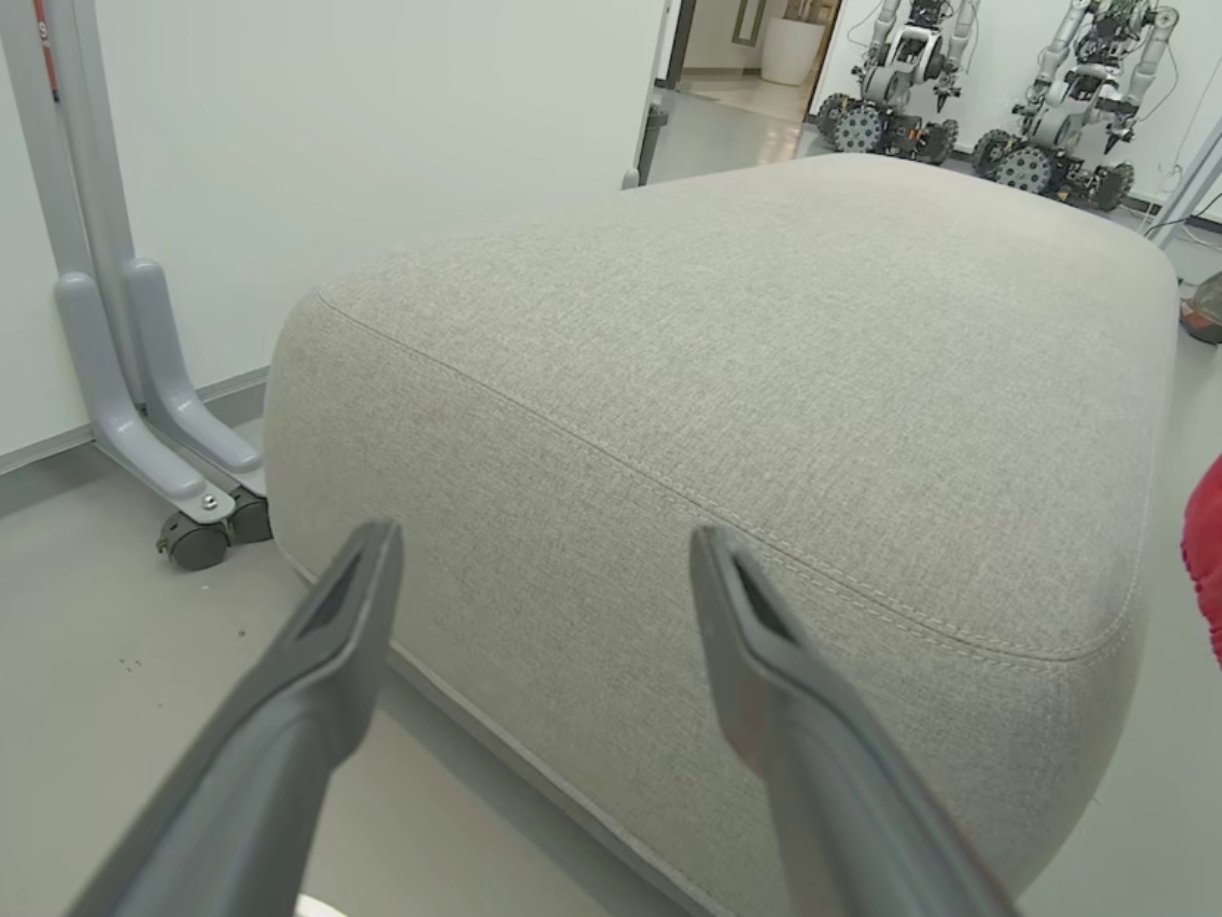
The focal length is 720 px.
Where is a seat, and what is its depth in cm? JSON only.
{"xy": [759, 325], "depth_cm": 43.9}
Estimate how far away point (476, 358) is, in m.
0.421
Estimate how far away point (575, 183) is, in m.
1.240
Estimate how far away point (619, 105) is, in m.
1.235
